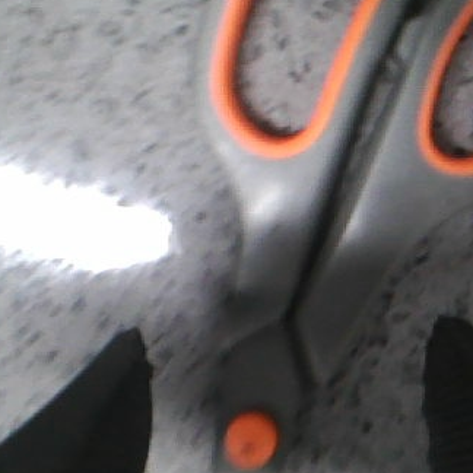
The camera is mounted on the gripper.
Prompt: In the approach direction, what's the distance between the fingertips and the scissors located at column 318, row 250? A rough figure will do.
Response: About 2 cm

